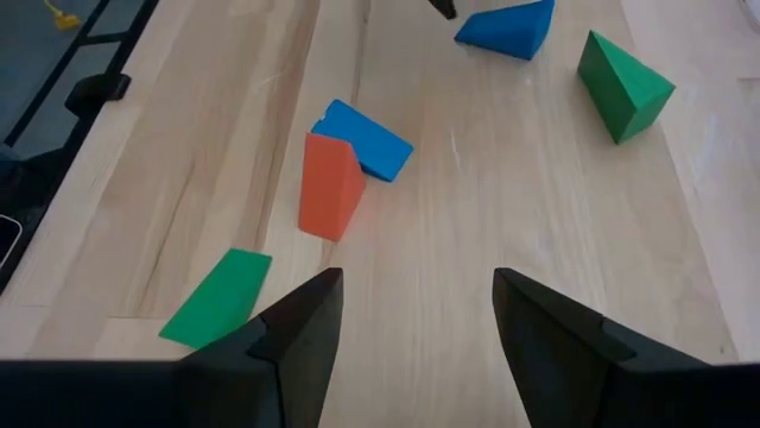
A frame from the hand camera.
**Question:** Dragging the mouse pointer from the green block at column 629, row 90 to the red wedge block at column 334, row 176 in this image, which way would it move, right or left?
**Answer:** Left

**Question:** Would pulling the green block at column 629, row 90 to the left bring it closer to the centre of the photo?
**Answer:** Yes

